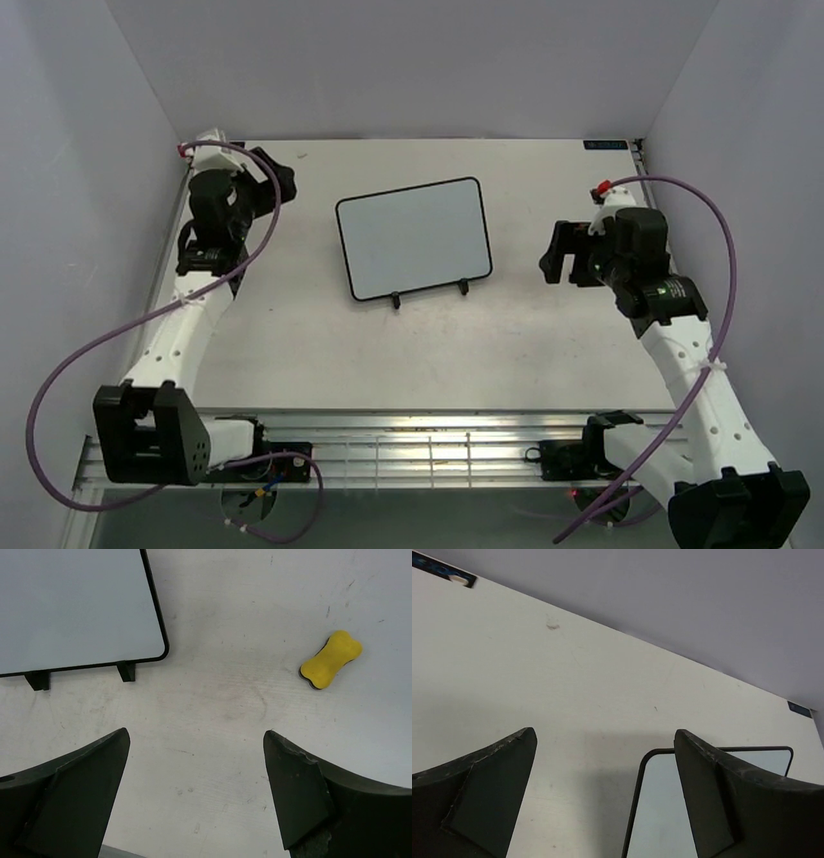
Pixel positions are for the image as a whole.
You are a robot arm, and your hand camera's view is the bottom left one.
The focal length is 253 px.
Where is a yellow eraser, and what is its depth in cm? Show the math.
Pixel: (331, 659)
Endpoints: (309, 681), (352, 638)
Size in the image = √((352 - 309)² + (681 - 638)²) = 61 px
Real size ≈ 7.2 cm
Depth = focal length × real size / size in the image = 253 × 7.2 / 61 = 29.9 cm
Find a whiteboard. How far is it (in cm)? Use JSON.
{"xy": [70, 607], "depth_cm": 30.9}
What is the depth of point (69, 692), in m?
0.39
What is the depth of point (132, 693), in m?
0.37
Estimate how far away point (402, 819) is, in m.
0.05
